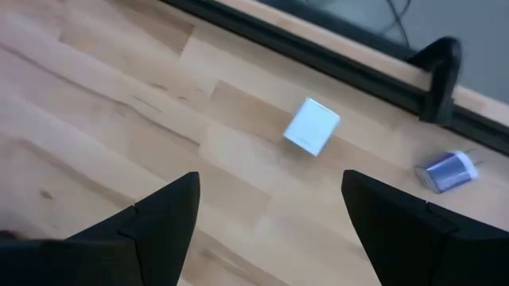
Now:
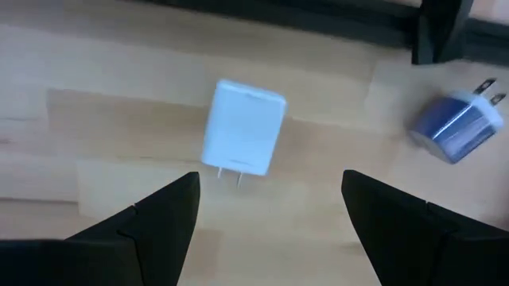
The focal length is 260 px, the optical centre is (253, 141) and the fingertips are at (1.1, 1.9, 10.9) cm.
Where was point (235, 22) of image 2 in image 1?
[321, 74]
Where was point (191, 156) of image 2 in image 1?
[273, 138]
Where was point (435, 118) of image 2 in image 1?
[433, 160]
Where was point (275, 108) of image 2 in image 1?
[333, 118]
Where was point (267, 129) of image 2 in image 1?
[325, 128]
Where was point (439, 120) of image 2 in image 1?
[435, 161]
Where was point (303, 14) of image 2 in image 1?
[362, 79]
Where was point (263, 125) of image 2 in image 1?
[324, 125]
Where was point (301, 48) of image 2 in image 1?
[356, 98]
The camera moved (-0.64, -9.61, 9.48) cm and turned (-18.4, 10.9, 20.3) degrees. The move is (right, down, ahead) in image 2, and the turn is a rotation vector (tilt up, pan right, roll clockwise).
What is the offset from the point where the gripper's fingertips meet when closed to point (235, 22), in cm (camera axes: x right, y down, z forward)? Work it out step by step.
Same point in image 1: (321, 74)
Lens distortion: small
With the camera's turn undone = (321, 74) rotated by (18.4, -10.9, -20.3) degrees = (230, -37)
Disparity in y = -37 - 22 = -59 px
Pixels from centre = -37 - 141 = -178 px
Depth = (focal length × move down - pixels from centre × move ahead) / disparity = (260 × (-9.61) - (-178) × 9.48) / (-59) = (-2498.6 - (-1687.44)) / (-59) = -811.16 / (-59) = 13.7 cm
Right of the camera = (x - centre x) × depth / focal length = (235 - 253) × 13.7 / 260 = -0.9 cm
Down from the camera = (y - centre y) × depth / focal length = (22 - 141) × 13.7 / 260 = -6.3 cm
From the fingertips = (right, down, depth) - fingertips = (-0.9, -6.3, 13.7) - (1.1, 1.9, 10.9) = (-2.0, -8.2, 2.8) cm
If I closed now, would that point be between the fingertips? no
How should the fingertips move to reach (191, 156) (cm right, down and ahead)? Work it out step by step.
Same point in image 1: (273, 138)
Lens distortion: small
With the camera's turn undone = (273, 138) rotated by (18.4, -10.9, -20.3) degrees = (206, 54)
Disparity in y = 54 - 156 = -102 px
Pixels from centre = 54 - 141 = -87 px
Depth = (focal length × move down - pixels from centre × move ahead) / disparity = (260 × (-9.61) - (-87) × 9.48) / (-102) = (-2498.6 - (-824.76)) / (-102) = -1673.84 / (-102) = 16.4 cm
Right of the camera = (x - centre x) × depth / focal length = (191 - 253) × 16.4 / 260 = -3.9 cm
Down from the camera = (y - centre y) × depth / focal length = (156 - 141) × 16.4 / 260 = 0.9 cm
From the fingertips = (right, down, depth) - fingertips = (-3.9, 0.9, 16.4) - (1.1, 1.9, 10.9) = (-5.0, -1.0, 5.5) cm
If I closed now, would that point be between the fingertips? no
